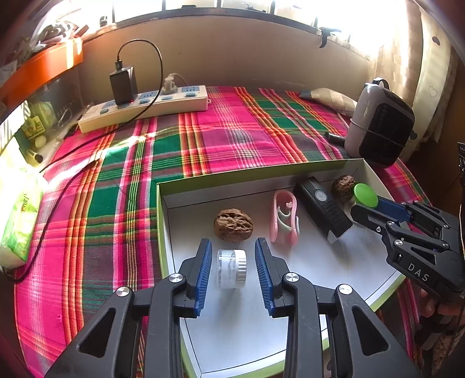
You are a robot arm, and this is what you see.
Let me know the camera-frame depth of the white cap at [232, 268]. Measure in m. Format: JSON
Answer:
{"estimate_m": 0.106}
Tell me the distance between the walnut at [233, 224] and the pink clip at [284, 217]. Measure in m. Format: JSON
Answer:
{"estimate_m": 0.047}
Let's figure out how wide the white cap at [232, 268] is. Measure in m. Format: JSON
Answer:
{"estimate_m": 0.018}
